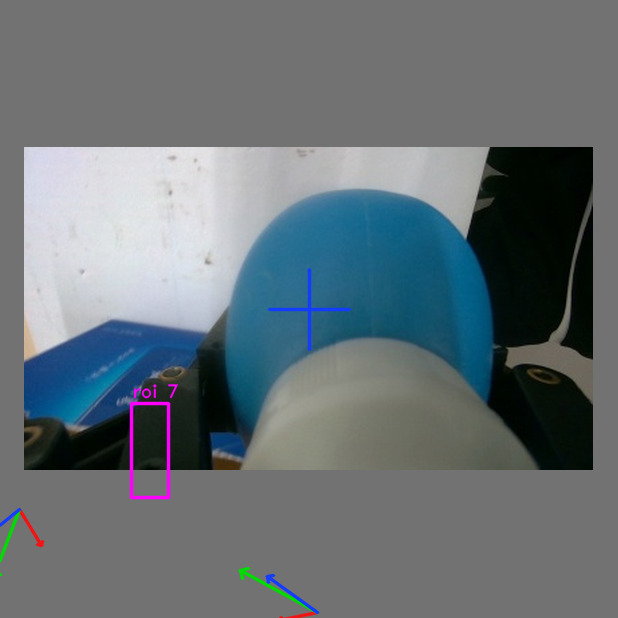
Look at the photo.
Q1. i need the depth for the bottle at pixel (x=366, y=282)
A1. 8.0 centimeters

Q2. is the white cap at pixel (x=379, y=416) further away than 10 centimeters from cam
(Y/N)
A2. N

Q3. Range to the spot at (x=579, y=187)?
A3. 32.3 centimeters

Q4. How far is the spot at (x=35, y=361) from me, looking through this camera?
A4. 25.9 centimeters

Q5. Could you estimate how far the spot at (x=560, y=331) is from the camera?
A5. 38.3 centimeters

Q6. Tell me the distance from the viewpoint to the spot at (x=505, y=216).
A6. 38.3 centimeters

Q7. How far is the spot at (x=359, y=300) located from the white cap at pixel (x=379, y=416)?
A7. 3.4 centimeters

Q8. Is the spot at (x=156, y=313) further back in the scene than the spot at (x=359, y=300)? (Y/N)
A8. Y

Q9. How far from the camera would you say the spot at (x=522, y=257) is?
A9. 36.7 centimeters

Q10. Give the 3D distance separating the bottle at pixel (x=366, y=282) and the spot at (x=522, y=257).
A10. 38.9 centimeters

